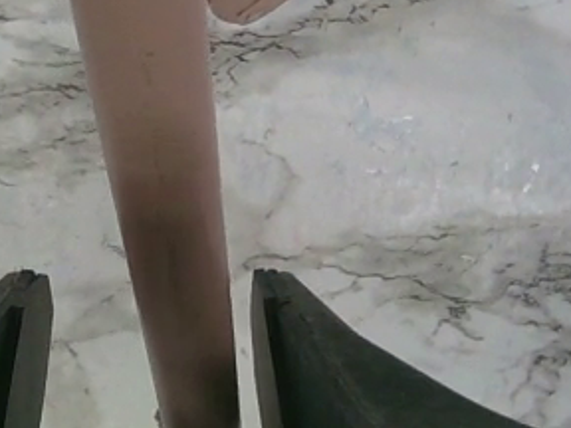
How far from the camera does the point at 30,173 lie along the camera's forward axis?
272 millimetres

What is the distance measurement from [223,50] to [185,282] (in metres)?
0.191

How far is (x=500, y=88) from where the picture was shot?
0.898 feet

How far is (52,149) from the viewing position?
0.273 m

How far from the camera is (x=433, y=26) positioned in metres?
0.275

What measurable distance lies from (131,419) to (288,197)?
9.4cm

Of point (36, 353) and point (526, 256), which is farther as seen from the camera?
point (526, 256)

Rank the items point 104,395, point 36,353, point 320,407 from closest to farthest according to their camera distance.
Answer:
point 320,407 → point 36,353 → point 104,395

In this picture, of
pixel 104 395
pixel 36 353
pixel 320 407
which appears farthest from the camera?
pixel 104 395

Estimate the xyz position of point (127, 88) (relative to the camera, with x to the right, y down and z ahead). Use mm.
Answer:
(-15, -12, 75)

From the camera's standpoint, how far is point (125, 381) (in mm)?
268

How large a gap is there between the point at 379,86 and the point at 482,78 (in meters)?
0.034

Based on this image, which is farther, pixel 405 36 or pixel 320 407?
pixel 405 36

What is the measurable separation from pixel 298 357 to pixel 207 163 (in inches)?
1.27

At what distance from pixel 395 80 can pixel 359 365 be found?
18.9 cm

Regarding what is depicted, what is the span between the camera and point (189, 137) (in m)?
0.081

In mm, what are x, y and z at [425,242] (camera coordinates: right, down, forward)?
(46, 10, 271)

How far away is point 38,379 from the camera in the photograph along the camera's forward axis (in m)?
0.141

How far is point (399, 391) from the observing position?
0.297 ft

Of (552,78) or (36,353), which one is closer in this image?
(36,353)

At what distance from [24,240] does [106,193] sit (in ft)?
0.113

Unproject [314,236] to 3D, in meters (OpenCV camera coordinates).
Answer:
(0.009, 0.008, 0.271)

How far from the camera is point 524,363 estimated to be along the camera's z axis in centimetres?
26.8
